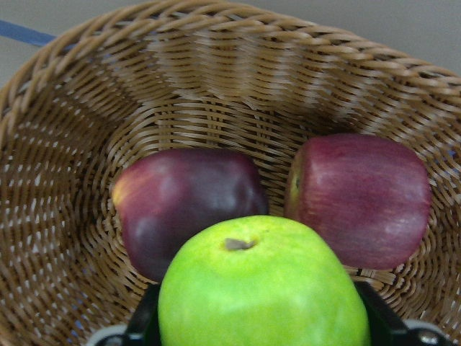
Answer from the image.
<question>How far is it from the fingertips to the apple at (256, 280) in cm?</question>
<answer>4.7 cm</answer>
